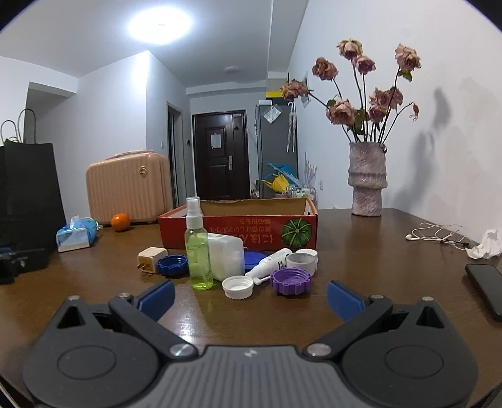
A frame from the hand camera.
Q1. How far from the camera would you say the white jar is? Use cm.
A1. 35.8

Q2. how wide the white cap at <237, 286> is? Use cm.
A2. 3.9

Q3. Could you work out the distance between the white jar at <301, 260> and the white tube at <271, 262>? Use cm.
A3. 5.0

Q4. Who is nearer to the camera, the blue cap at <172, 264> or the purple cap at <290, 280>?
A4. purple cap

Q5. Would you say the green spray bottle is wider than 2 centimeters? (Y/N)
A5. Y

Q6. Give me the depth of the cream plug adapter. Use cm.
A6. 36.4

Q7. depth from camera for the white tube
Use cm.
A7. 34.6

Q8. What is the depth value of the green spray bottle? Use cm.
A8. 30.8

